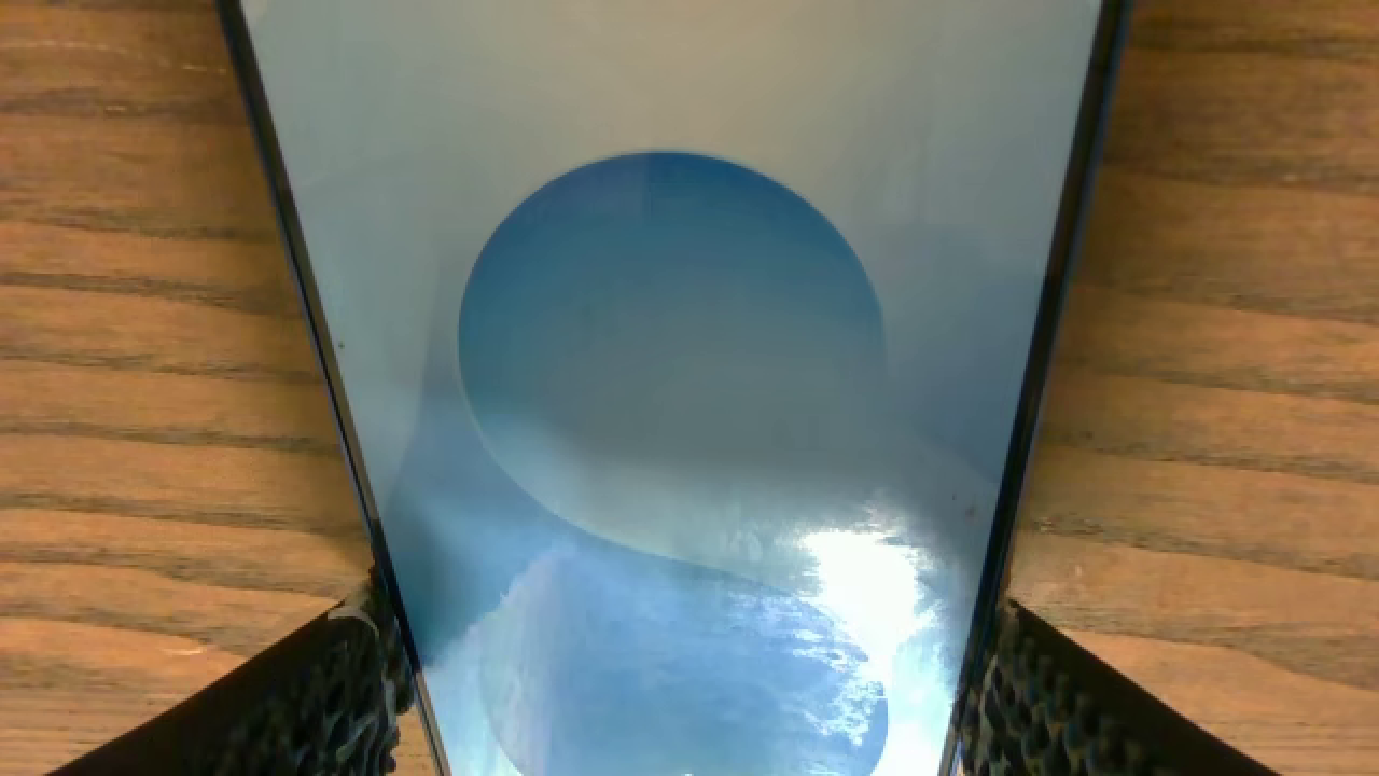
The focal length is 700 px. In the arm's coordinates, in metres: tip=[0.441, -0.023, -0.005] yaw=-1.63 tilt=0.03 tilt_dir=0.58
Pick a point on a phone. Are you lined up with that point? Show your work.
Phone: pixel (681, 223)
Going straight down, the gripper lands at: (688, 637)
Offset right in the image ~ 0.000 m
Offset up in the image ~ 0.056 m
Image right, in the arm's axes = (cos(yaw), sin(yaw)) = (cos(-1.63), sin(-1.63)) = (-0.059, -0.998)
Image up, in the arm's axes = (-sin(yaw), cos(yaw)) = (0.998, -0.059)
Move = offset right * image right + offset up * image up = 0.000 * (-0.059, -0.998) + 0.056 * (0.998, -0.059) = (0.056, -0.003) m
New position = tip + move = (0.441, -0.023) + (0.056, -0.003) = (0.497, -0.026) m
Distance to move = sqrt(0.056**2 + (-0.003)**2) = 0.056 m
Lined up (within 0.02 m)? 0.056 >= 0.02, so no
